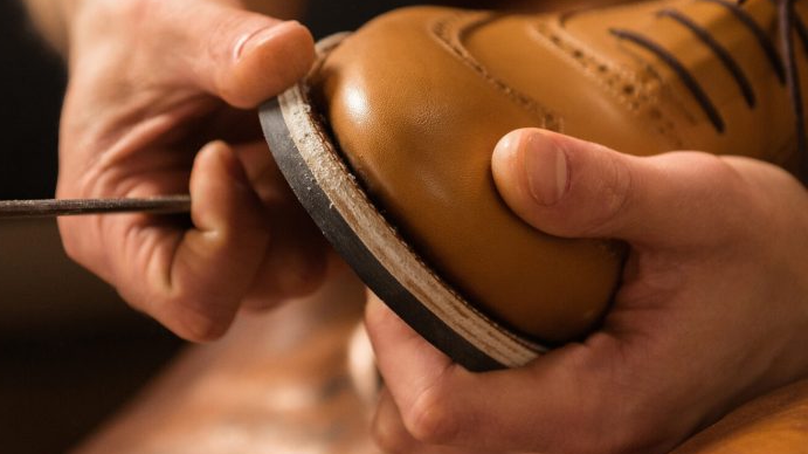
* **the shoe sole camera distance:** 45 centimetres.
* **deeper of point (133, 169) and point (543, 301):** Point (133, 169).
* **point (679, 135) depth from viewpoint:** 52 centimetres.
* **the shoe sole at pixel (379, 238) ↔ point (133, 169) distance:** 12 centimetres.
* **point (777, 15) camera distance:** 56 centimetres.
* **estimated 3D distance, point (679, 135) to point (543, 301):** 9 centimetres.
